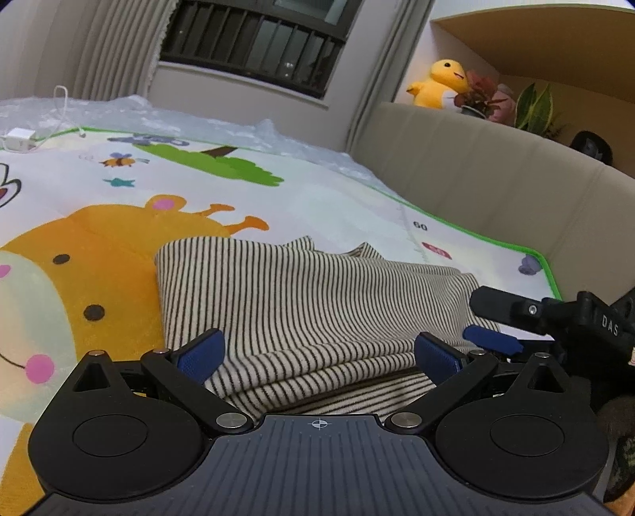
* **the cartoon play mat at (99, 246) depth value:** 176 millimetres
* **closest to lens, the beige sofa at (476, 175) or the striped shirt at (302, 302):** the striped shirt
* **true distance the yellow plush toy at (437, 85) to the spot at (347, 33):** 1123 millimetres
* **farther item, the spot at (235, 418) vs the yellow plush toy at (437, 85):** the yellow plush toy at (437, 85)
* **more distant of the spot at (268, 387) / the spot at (199, 387):** the spot at (268, 387)
* **the spot at (476, 182) z-depth:** 630 millimetres
